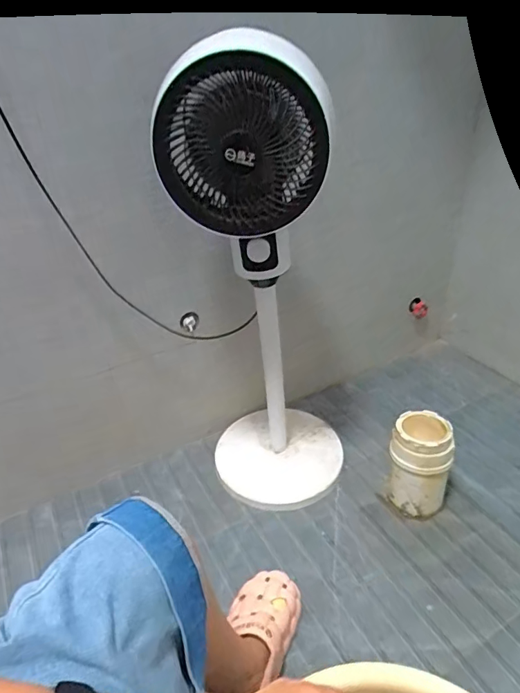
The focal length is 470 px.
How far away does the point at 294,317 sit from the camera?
107.9cm

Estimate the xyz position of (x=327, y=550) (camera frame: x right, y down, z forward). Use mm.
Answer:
(122, 370, 850)

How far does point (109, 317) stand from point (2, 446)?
367 millimetres

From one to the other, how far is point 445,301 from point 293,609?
0.907 m

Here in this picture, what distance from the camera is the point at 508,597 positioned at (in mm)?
761

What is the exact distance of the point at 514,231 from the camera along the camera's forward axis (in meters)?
1.198

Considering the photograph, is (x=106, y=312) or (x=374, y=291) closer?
(x=106, y=312)

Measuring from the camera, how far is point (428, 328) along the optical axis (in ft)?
4.304

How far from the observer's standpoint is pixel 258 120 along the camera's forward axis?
578mm

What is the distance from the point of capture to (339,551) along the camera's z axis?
2.788 feet

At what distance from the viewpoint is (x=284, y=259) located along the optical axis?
745mm

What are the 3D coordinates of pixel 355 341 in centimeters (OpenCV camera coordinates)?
(25.0, -1.4, 122.2)

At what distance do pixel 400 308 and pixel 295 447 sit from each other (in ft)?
1.633

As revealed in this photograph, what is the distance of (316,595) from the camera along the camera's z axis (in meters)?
0.781

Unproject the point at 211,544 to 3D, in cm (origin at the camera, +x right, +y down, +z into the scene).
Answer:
(-8.9, 36.6, 86.6)

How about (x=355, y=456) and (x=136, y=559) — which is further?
(x=355, y=456)

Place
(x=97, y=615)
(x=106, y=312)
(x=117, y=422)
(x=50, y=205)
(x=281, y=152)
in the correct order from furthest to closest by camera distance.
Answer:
(x=117, y=422) → (x=106, y=312) → (x=50, y=205) → (x=281, y=152) → (x=97, y=615)

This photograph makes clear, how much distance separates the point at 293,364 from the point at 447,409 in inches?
15.66

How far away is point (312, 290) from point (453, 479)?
501 mm

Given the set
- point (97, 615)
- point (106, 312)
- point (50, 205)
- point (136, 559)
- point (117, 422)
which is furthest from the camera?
point (117, 422)

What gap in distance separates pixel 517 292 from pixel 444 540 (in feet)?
2.332

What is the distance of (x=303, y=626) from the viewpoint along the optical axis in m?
0.745

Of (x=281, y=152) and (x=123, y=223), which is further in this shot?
(x=123, y=223)
